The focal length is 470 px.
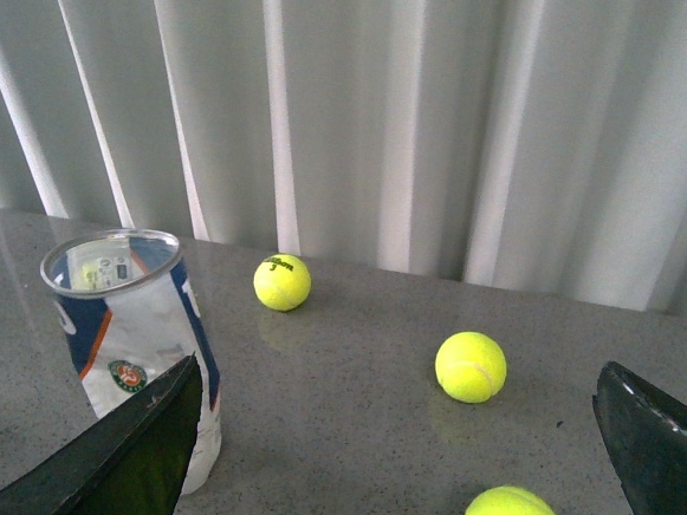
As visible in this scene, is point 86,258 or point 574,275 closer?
point 86,258

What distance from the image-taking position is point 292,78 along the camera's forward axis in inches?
22.36

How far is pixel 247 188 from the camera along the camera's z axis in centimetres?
71.8

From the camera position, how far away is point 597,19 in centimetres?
48.5

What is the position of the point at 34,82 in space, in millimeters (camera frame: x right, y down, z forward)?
(-437, -249, 675)

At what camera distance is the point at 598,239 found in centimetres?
59.8

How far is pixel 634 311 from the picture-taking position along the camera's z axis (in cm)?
60.2

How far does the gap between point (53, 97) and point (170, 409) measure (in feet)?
2.523

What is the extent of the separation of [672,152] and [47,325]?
29.04 inches

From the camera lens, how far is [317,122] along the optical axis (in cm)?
61.0

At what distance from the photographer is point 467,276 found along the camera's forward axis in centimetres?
67.1

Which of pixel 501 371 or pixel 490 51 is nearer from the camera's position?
pixel 501 371

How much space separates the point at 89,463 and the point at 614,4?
595 millimetres

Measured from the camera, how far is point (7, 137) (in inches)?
30.19

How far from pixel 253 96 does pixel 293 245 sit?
0.215 metres

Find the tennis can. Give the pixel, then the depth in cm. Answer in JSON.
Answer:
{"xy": [134, 320], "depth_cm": 26.8}

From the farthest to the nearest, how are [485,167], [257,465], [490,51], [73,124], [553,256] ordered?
1. [73,124]
2. [553,256]
3. [485,167]
4. [490,51]
5. [257,465]

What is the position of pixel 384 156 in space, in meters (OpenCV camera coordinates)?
(0.054, -0.133, 0.621)
